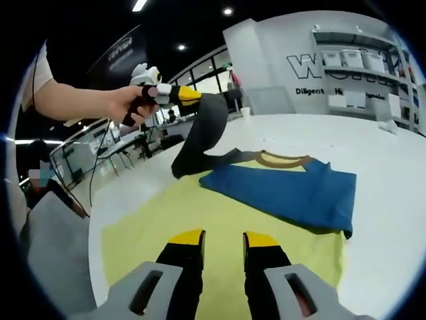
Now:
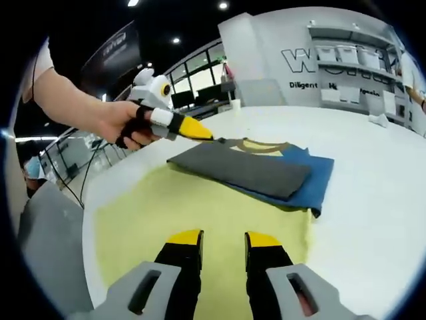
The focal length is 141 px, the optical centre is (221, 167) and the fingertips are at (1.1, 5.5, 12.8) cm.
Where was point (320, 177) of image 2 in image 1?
[346, 195]
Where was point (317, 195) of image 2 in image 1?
[345, 215]
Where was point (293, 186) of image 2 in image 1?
[320, 205]
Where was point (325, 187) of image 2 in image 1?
[352, 205]
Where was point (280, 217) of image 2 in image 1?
[312, 240]
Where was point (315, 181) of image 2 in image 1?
[342, 199]
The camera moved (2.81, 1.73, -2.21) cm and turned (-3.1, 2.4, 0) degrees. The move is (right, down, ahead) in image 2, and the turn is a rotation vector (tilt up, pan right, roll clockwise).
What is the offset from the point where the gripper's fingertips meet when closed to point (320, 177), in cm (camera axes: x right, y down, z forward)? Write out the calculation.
Same point in image 1: (346, 195)
Lens distortion: too large to triangulate
Estimated depth ≈ 17.7 cm
Right of the camera ≈ 15.1 cm
Down from the camera ≈ 1.6 cm
From the fingertips = (right, down, depth) - fingertips = (15.1, 1.6, 17.7) - (1.1, 5.5, 12.8) = (14.0, -3.9, 4.9) cm
Between the fingers? no
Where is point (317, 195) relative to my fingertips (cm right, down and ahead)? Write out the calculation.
Same point in image 1: (345, 215)
Lens distortion: too large to triangulate
Estimated depth ≈ 14.9 cm
Right of the camera ≈ 12.3 cm
Down from the camera ≈ 3.7 cm
From the fingertips = (right, down, depth) - fingertips = (12.3, 3.7, 14.9) - (1.1, 5.5, 12.8) = (11.2, -1.8, 2.1) cm
Between the fingers? no
